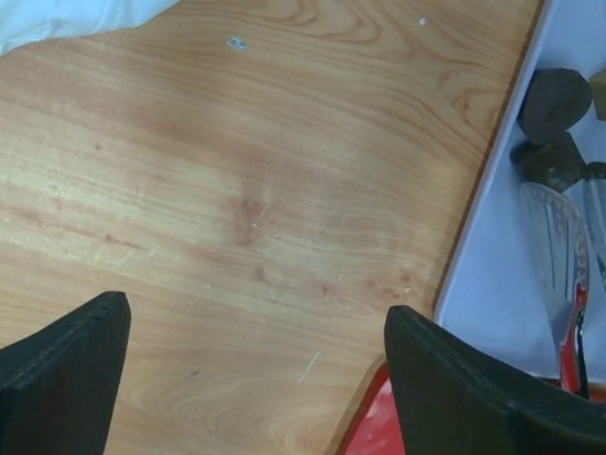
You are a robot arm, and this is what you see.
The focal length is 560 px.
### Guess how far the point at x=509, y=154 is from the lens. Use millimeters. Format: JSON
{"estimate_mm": 283}

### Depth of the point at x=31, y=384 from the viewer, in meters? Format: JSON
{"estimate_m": 0.083}

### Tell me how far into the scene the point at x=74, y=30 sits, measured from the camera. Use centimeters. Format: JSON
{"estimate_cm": 19.1}

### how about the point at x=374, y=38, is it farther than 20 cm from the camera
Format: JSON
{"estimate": true}

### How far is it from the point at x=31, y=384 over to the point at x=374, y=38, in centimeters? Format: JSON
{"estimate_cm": 21.3}

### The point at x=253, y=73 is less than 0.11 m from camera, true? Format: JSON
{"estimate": false}

